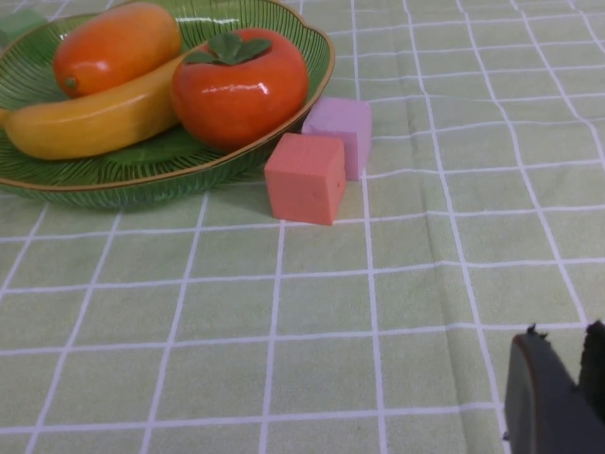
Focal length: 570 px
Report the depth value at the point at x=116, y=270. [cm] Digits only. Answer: 31.2
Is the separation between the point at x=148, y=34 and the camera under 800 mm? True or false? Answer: True.
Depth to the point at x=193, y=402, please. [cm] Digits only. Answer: 24.8
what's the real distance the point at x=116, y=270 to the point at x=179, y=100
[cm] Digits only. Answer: 10.4
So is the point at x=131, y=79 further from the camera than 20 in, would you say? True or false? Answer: False.
